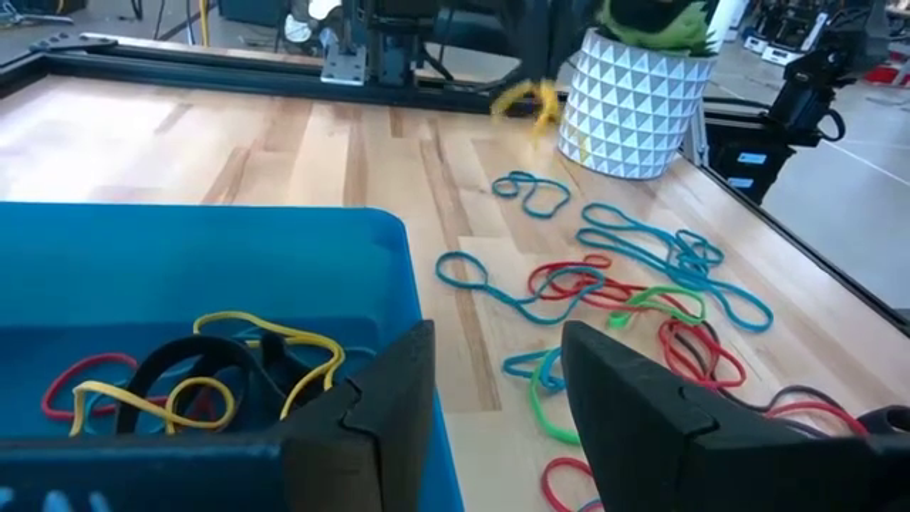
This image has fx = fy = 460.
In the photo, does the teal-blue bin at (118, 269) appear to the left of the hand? Yes
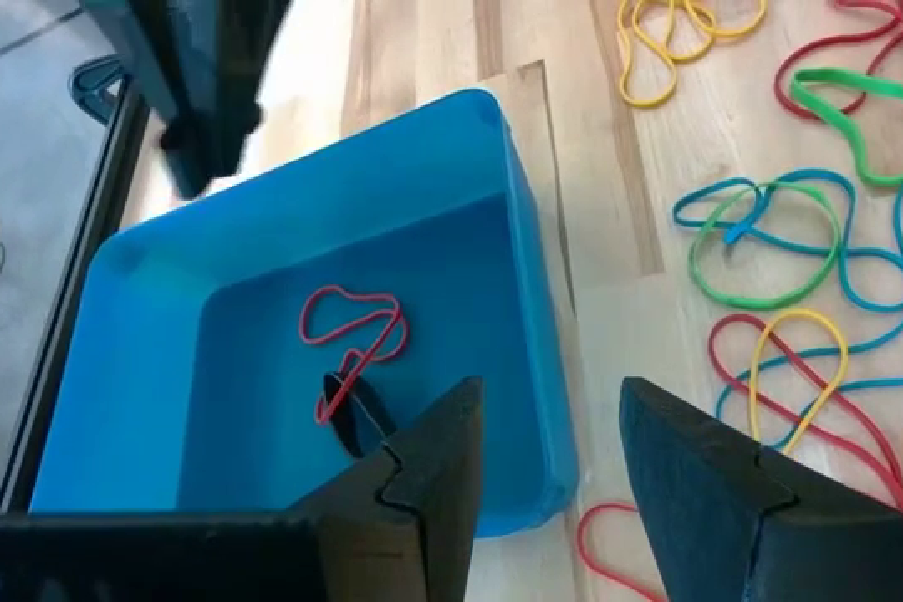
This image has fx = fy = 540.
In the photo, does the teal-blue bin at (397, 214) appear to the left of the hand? Yes
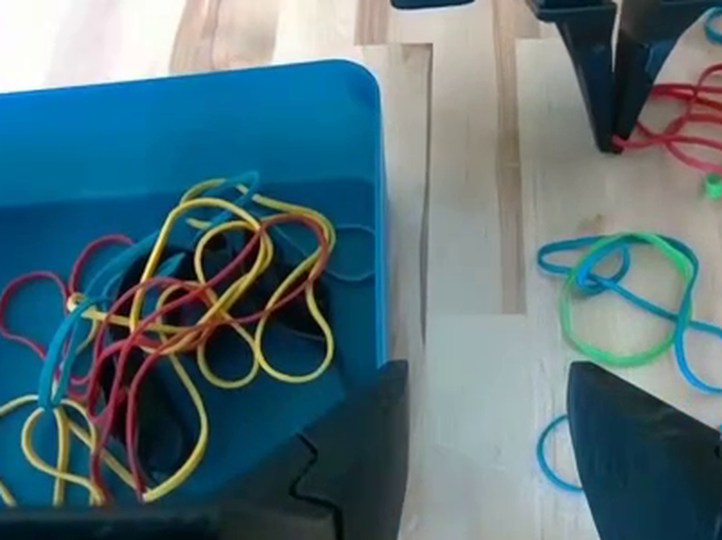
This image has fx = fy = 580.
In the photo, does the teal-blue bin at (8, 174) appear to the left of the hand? Yes
